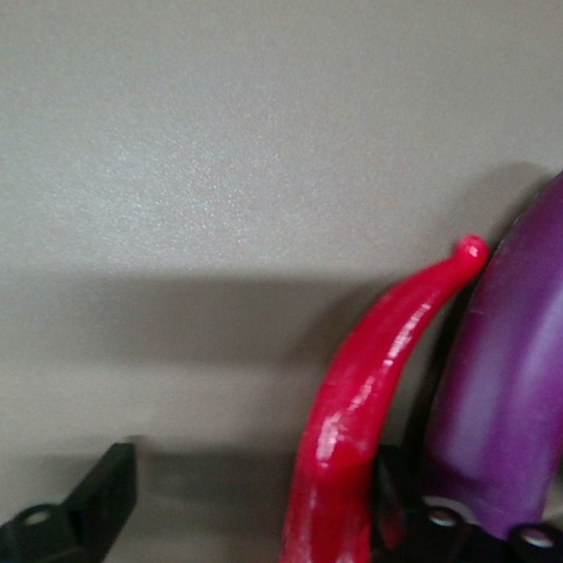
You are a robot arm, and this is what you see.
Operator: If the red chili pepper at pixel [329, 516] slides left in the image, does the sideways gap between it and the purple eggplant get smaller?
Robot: no
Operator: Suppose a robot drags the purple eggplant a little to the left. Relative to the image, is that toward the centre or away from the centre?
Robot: toward the centre
